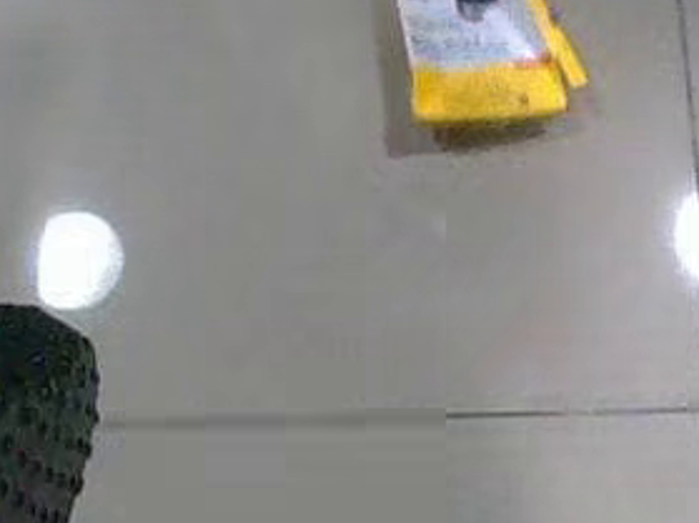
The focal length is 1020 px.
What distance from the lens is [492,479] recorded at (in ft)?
2.105

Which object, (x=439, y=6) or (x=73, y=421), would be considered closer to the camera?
(x=73, y=421)

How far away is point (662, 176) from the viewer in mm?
680

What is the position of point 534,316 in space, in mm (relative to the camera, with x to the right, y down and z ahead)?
(121, 37, 665)

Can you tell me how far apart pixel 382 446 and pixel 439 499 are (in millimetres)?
49

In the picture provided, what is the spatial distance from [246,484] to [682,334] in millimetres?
299

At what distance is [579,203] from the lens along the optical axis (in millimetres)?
680

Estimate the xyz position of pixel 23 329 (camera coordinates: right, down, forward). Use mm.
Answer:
(-31, 6, 96)

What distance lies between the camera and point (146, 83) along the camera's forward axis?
0.735 metres

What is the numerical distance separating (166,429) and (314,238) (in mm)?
160

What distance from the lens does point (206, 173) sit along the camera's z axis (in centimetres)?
71.1

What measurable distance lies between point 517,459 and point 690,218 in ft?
0.647

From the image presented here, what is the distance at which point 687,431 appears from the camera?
637 millimetres

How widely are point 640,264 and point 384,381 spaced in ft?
0.609

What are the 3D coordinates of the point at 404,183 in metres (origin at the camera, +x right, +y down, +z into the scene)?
(0.037, -0.053, 0.694)

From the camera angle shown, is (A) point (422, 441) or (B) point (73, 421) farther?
(A) point (422, 441)

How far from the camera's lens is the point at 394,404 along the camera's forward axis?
25.95 inches

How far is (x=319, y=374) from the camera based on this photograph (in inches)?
26.30

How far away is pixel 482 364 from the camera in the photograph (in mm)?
660

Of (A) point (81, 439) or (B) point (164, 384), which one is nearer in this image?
(A) point (81, 439)

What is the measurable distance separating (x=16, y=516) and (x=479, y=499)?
584mm
